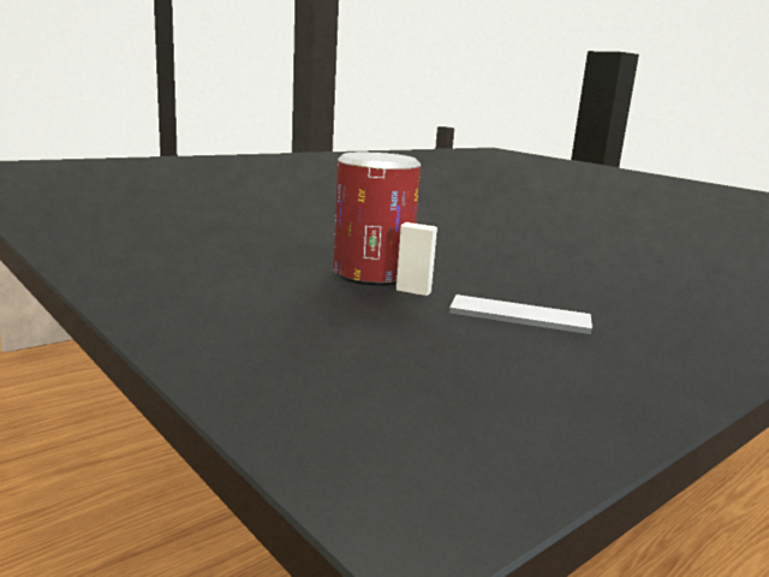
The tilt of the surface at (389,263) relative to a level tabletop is 90°.
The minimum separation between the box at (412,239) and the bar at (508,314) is 25 mm.
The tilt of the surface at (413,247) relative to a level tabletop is 90°.
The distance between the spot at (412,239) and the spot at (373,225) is 37 mm.
